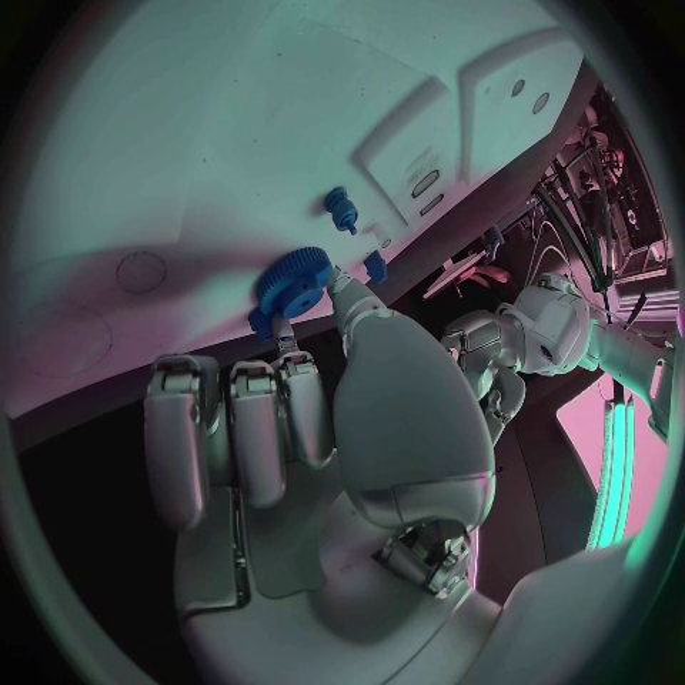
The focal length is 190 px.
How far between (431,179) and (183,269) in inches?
6.01

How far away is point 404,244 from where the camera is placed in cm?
21.8

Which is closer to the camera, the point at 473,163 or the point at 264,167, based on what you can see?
the point at 264,167

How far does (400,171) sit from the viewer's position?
8.7 centimetres

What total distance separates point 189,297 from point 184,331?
3.5 cm

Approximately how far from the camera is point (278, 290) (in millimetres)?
124

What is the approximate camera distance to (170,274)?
0.068 meters

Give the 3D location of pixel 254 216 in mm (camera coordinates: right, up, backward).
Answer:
(-37, 46, -76)

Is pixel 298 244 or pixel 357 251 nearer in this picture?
pixel 298 244

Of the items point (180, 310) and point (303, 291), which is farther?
point (303, 291)

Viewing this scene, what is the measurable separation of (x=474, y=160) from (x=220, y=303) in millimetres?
198

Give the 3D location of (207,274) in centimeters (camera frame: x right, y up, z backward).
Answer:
(-6.8, 2.9, -8.6)

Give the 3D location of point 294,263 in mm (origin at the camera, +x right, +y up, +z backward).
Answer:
(-27, 40, -116)

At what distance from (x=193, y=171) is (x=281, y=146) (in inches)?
1.25

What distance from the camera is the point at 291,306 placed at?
134mm

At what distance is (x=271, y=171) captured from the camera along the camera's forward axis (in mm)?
62

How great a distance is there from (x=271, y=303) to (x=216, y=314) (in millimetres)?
42

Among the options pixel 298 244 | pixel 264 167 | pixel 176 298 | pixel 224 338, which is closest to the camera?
pixel 264 167

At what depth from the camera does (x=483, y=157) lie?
0.098 m

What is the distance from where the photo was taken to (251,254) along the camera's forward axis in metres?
0.097

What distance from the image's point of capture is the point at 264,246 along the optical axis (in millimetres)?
97

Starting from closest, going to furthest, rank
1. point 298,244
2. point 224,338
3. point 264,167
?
1. point 264,167
2. point 298,244
3. point 224,338

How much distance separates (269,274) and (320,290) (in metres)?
0.039
